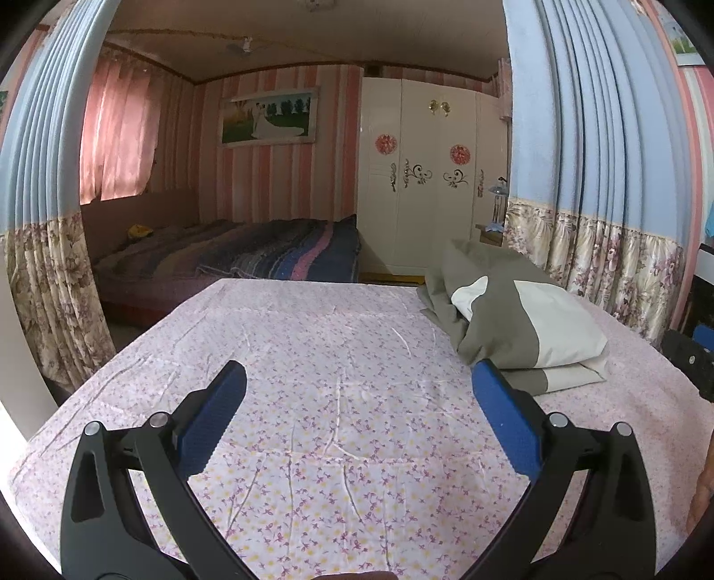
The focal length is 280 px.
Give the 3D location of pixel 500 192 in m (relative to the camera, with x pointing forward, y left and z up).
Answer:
(2.028, -1.212, 0.791)

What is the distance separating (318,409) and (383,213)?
2548mm

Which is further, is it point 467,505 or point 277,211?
point 277,211

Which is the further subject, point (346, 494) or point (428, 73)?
point (428, 73)

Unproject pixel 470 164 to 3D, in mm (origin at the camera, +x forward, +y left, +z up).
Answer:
(2459, -1151, 1243)

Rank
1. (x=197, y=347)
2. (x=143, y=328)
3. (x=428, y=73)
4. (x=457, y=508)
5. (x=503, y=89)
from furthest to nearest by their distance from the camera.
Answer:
(x=428, y=73) → (x=503, y=89) → (x=143, y=328) → (x=197, y=347) → (x=457, y=508)

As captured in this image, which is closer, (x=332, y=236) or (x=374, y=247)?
(x=332, y=236)

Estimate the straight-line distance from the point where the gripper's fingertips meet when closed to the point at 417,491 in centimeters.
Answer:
14.7

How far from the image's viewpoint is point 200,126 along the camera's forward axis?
2803mm

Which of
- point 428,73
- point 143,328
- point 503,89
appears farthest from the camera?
point 428,73

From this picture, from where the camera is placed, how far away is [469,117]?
2.31 meters

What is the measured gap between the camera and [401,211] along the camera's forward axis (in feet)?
8.66

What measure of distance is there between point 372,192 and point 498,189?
1.20 meters

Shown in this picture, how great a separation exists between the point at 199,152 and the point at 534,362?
13.118ft

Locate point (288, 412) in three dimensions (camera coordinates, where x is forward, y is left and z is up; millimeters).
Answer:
(262, 73, -133)

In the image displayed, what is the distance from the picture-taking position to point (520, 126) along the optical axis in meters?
0.57

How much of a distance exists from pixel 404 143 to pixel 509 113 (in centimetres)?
116.9

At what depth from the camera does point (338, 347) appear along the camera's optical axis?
38.9 cm

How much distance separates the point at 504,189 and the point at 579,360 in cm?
220.0

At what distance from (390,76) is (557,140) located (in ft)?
9.70

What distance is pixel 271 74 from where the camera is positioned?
8.550 ft

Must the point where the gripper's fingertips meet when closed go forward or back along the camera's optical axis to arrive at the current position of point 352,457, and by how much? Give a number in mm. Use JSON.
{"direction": "forward", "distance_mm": 82}

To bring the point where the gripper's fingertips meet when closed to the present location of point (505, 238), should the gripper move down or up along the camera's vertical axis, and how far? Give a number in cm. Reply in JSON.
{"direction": "up", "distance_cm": 16.9}

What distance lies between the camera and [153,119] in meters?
1.94

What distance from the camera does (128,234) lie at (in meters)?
1.88

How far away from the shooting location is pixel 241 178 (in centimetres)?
307.7

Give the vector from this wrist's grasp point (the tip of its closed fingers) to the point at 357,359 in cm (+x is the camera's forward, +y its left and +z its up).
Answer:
(23.1, 0.1, -6.4)
